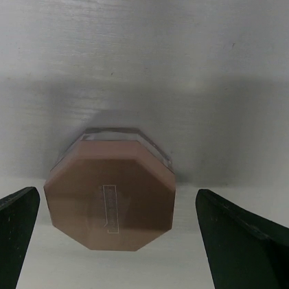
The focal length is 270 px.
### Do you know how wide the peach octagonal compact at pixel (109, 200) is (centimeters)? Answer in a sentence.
The width across the peach octagonal compact at pixel (109, 200) works out to 6.1 cm.

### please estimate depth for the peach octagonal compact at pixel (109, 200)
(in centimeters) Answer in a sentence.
From where the picture was taken, the peach octagonal compact at pixel (109, 200) is about 12.8 cm away.

